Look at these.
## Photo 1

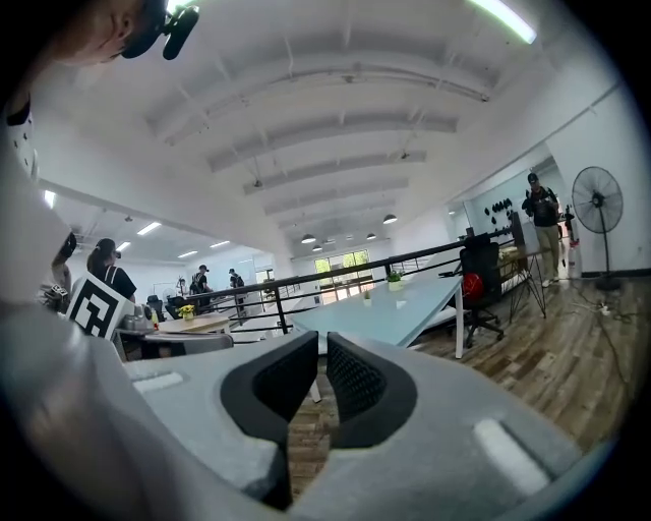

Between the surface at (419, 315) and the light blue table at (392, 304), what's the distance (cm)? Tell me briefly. Roughly 27 cm in a straight line.
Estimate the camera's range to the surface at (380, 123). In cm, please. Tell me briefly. Looks like 246 cm.
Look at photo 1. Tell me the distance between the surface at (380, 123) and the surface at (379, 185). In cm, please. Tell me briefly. Approximately 289 cm.
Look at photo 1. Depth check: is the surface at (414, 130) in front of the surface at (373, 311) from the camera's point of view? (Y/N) N
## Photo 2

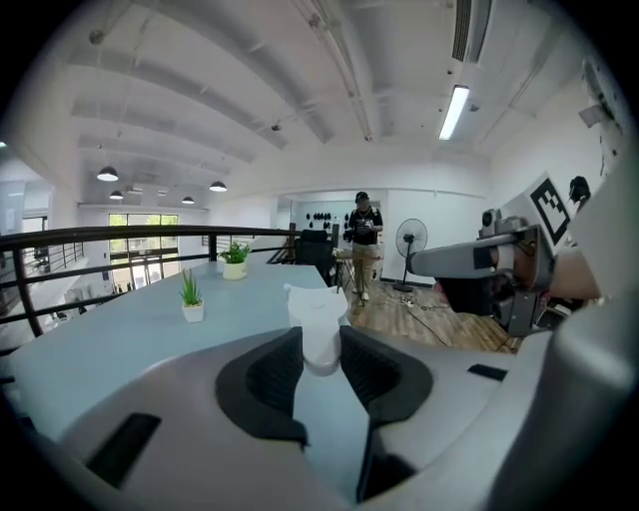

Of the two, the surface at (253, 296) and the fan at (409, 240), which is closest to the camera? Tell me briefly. Should be the surface at (253, 296).
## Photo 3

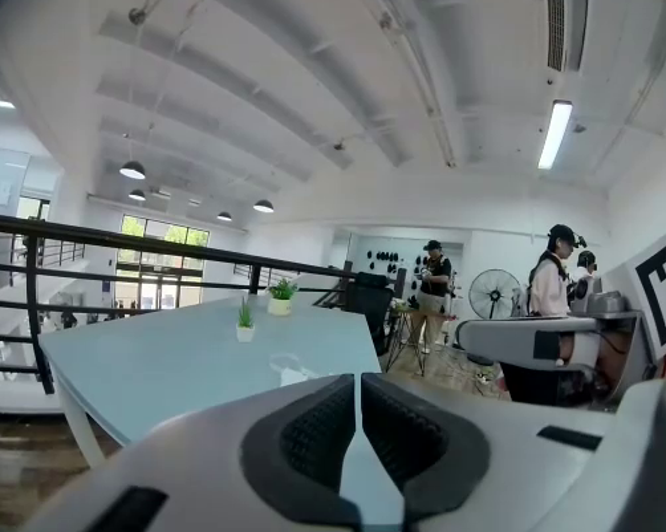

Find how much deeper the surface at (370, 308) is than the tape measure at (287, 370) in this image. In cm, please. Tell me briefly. Approximately 154 cm.
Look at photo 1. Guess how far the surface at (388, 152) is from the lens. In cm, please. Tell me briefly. Somewhere near 358 cm.
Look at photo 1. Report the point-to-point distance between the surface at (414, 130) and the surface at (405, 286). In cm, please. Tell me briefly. 354 cm or so.
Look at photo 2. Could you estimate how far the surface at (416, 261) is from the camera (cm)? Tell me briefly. Its depth is about 13 cm.
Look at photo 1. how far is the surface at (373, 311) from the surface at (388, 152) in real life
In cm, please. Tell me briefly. Roughly 451 cm in a straight line.
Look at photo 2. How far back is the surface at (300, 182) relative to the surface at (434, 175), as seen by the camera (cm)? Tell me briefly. I'd say 139 cm.
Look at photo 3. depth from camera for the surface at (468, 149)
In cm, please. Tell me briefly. Looks like 287 cm.
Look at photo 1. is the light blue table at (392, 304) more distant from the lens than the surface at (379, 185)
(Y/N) N
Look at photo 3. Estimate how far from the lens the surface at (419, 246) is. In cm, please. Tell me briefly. 536 cm, roughly.
